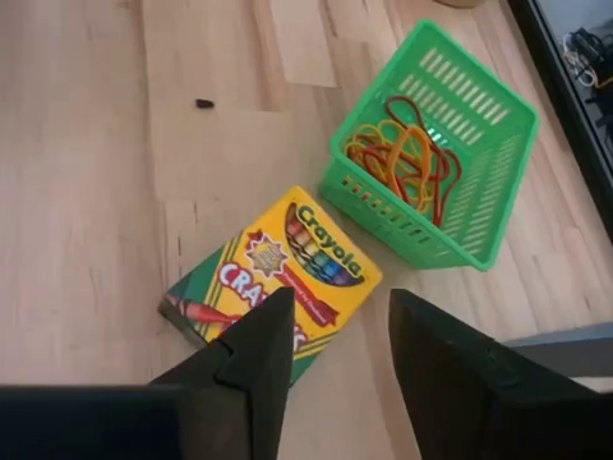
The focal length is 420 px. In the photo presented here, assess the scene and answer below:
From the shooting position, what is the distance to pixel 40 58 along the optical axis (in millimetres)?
235

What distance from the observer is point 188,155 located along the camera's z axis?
247 millimetres

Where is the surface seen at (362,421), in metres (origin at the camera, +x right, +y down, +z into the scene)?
(0.031, 0.106, 0.228)

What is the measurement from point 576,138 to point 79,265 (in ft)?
1.430

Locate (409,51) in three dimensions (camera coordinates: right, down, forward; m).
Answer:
(0.073, -0.127, 0.294)

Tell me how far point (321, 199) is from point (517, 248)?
0.170m

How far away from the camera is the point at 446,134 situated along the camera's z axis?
0.334m

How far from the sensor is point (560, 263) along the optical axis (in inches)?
13.21

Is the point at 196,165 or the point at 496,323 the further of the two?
the point at 496,323

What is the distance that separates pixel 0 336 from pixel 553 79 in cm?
49.4

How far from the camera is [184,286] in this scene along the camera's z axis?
0.192 meters

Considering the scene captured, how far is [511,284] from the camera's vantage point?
1.008 feet

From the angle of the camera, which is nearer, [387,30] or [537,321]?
[537,321]

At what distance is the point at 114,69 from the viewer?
0.250 m

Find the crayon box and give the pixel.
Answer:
(276,281)

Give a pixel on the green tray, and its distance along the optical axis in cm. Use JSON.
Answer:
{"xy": [475, 152], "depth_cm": 33.0}

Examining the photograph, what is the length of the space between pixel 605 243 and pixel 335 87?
0.927ft

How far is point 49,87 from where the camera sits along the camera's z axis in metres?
0.231

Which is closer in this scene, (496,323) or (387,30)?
(496,323)
